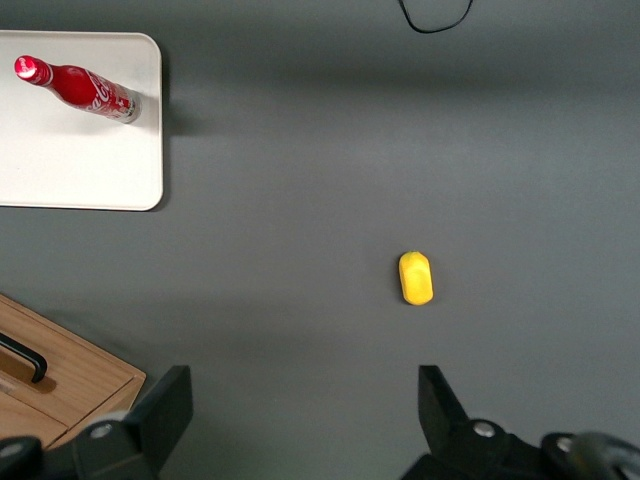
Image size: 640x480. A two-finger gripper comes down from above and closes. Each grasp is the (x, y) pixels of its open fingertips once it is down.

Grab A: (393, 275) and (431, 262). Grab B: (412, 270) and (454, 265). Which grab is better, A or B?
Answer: A

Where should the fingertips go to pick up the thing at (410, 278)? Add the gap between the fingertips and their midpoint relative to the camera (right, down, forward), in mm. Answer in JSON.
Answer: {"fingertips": [[393, 279], [434, 272]], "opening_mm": 63, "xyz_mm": [137, 55, 594]}

